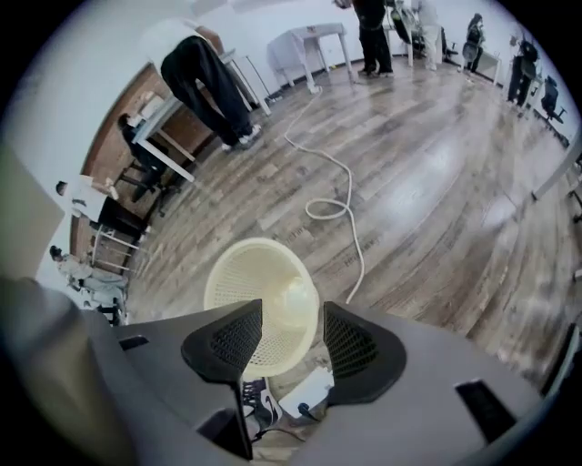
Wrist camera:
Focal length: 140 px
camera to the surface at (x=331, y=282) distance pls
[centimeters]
Roughly 42.7 cm from the viewpoint.

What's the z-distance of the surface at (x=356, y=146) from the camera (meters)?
Approximately 0.590 m.

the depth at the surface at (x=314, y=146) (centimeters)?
70.7 cm from the camera.

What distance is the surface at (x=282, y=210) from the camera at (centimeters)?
It's about 61.8 cm away.

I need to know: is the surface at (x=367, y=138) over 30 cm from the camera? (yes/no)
Yes

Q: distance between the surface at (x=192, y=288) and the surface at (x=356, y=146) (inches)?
Around 47.8 in, point to point.

